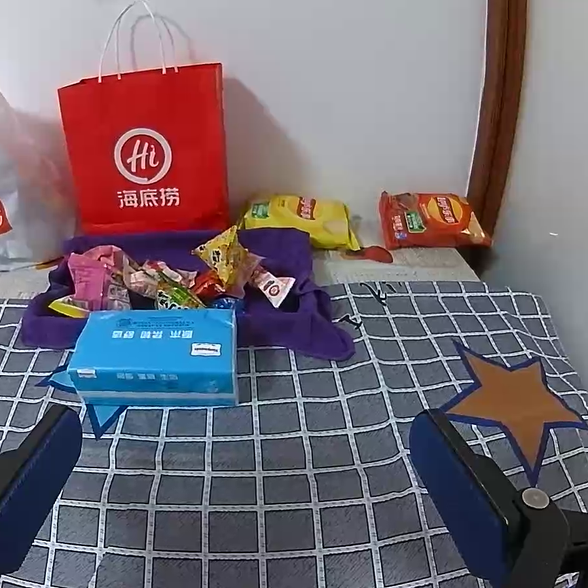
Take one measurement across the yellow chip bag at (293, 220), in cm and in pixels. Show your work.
True size ≈ 16.5 cm
Edge pixels: (244, 214), (350, 227)
Size in pixels = sqrt((350 - 244)^2 + (227 - 214)^2) = 107 px
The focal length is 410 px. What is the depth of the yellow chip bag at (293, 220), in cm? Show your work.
Depth = focal length * true size / size in pixels = 410 * 16.5 / 107 = 63.2 cm
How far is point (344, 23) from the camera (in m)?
0.516
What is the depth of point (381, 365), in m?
0.404
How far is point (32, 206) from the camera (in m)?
0.538
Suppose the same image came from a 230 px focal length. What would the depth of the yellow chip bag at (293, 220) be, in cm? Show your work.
Depth = focal length * true size / size in pixels = 230 * 16.5 / 107 = 35.5 cm
